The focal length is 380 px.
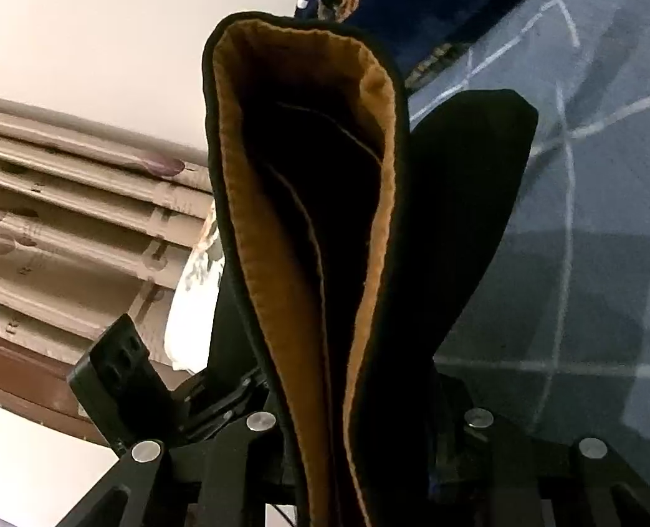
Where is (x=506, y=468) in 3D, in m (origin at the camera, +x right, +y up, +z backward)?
(0.033, -0.040, -0.060)

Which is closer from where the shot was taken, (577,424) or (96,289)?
(577,424)

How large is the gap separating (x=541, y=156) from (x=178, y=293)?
2.933 feet

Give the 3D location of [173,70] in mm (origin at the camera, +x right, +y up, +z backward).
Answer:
(-355, 430, -746)

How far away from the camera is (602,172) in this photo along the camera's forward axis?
0.150 meters

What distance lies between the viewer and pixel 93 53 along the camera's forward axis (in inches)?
27.41

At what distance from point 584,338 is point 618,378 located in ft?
0.090

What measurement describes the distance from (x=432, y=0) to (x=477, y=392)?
306 millimetres

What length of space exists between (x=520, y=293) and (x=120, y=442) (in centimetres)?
26.6

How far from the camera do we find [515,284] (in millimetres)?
196

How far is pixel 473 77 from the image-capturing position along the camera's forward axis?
280 mm

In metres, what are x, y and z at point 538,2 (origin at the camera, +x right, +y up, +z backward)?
(0.152, 0.193, -0.201)

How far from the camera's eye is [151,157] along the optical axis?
3.528 feet

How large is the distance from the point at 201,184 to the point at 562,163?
3.608ft

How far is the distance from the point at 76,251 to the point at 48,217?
0.154m

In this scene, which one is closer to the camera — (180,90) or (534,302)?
(534,302)

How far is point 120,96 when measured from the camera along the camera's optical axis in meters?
0.876

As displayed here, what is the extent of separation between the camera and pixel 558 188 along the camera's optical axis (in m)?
0.178

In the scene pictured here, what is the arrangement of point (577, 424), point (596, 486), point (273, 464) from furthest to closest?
point (577, 424)
point (273, 464)
point (596, 486)

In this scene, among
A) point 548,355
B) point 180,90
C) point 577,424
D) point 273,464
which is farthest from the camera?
point 180,90

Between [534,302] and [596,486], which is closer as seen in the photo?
[596,486]

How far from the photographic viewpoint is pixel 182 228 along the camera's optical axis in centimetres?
108.8

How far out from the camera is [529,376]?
0.553 ft
